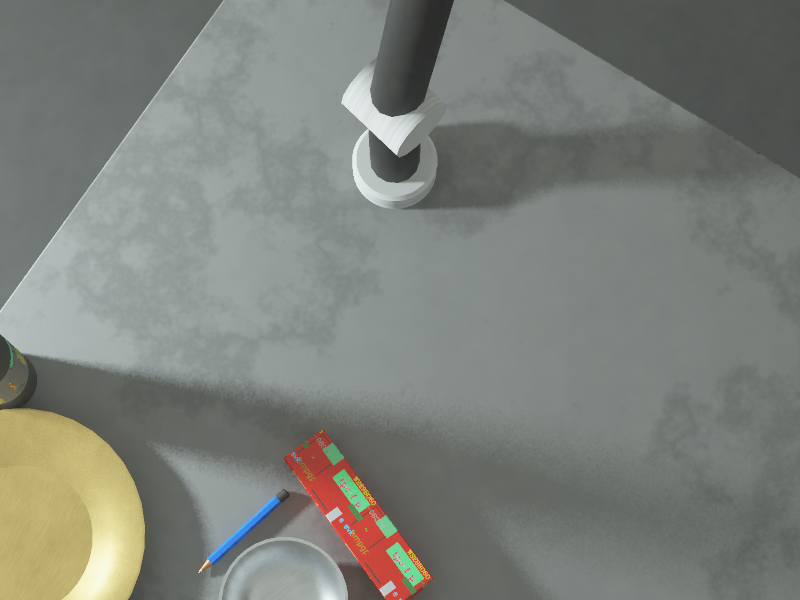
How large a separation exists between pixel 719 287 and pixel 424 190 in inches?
12.11

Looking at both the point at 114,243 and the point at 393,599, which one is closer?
the point at 393,599

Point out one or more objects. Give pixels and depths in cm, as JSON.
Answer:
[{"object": "box", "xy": [358, 518], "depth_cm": 157.9}]

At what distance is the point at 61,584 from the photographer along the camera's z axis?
5.241ft

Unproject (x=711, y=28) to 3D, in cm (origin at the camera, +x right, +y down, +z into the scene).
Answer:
(44.4, -38.7, 239.9)

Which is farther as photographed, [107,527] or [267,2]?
[267,2]

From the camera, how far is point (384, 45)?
1.38 meters

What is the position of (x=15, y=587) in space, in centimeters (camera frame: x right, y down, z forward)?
(-36.5, 27.3, 159.7)

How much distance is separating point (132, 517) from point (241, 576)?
0.386 ft

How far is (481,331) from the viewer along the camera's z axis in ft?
5.43

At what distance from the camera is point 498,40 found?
67.90 inches

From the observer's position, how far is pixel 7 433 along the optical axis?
5.310ft

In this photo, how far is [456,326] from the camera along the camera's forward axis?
1.66m

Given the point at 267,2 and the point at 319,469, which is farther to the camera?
the point at 267,2

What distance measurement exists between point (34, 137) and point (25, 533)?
2.926 ft

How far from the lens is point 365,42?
5.657 feet

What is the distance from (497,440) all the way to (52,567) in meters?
0.44

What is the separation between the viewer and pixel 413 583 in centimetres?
156.6
